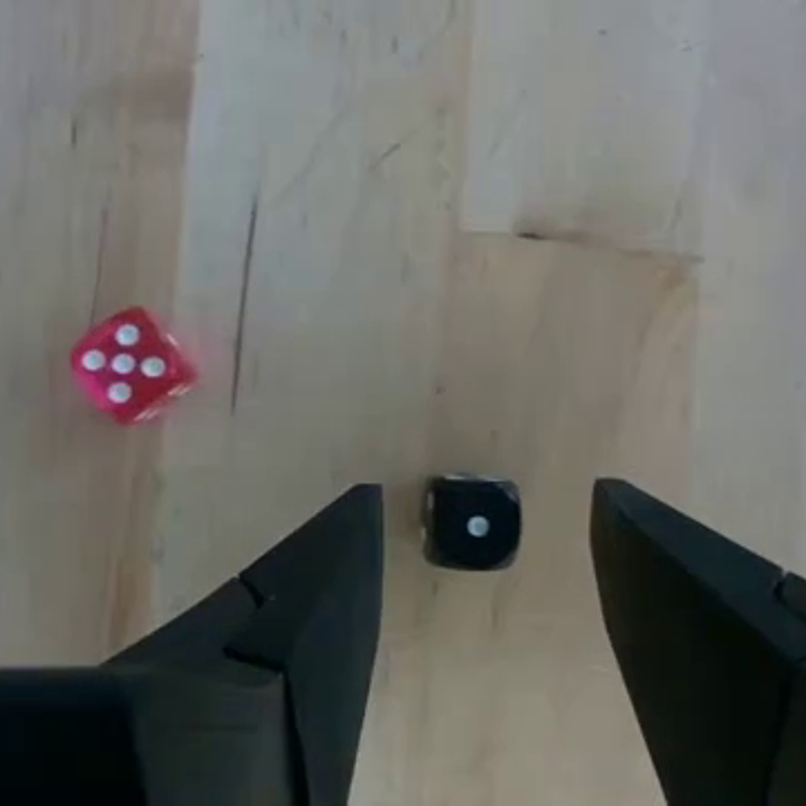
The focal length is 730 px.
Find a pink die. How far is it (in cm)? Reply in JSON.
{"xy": [135, 372], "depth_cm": 10.5}
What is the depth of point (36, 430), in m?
0.116
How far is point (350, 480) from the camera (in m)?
0.121
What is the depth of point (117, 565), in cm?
11.6
